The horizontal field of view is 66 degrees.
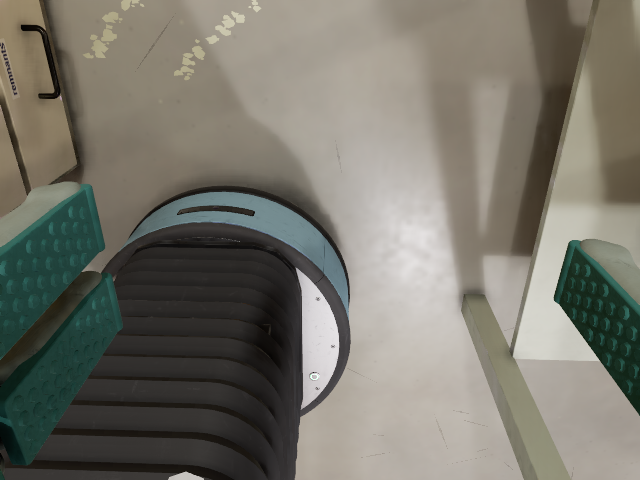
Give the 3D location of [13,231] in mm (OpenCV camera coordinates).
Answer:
(-61, -2, 99)

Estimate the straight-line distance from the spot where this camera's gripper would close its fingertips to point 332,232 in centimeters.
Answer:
96.8

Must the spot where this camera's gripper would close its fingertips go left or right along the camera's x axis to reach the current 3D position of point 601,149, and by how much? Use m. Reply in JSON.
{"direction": "right", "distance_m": 0.436}

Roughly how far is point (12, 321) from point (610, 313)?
0.401 feet

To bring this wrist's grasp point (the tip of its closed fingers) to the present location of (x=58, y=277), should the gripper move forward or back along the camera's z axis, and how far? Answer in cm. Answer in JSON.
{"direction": "back", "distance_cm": 2.4}

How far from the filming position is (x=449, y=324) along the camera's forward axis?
1.208m

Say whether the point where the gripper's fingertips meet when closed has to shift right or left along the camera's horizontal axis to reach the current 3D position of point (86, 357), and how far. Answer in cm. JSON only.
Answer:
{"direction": "left", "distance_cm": 6.2}

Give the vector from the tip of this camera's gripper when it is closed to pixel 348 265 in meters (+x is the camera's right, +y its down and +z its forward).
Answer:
(0.062, 0.052, 1.006)

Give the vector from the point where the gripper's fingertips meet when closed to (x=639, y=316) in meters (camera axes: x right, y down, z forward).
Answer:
(0.060, 0.009, -0.034)

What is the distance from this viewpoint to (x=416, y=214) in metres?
1.073

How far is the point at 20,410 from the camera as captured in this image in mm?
99

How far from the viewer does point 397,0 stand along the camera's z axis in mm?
879

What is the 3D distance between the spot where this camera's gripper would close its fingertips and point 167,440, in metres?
0.425

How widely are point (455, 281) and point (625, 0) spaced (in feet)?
2.117

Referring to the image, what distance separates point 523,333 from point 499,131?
398mm

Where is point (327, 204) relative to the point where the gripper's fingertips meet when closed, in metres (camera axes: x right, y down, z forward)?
(0.013, -0.083, 0.936)

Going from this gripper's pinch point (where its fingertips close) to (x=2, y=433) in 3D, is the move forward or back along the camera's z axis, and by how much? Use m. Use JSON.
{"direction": "back", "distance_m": 0.035}

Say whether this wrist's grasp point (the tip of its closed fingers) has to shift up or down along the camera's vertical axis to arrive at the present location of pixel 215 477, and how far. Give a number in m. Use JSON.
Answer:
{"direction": "down", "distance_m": 0.214}

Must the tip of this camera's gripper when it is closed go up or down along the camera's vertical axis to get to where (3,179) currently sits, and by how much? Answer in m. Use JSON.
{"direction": "up", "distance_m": 0.101}

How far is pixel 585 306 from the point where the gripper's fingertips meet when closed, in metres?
0.062
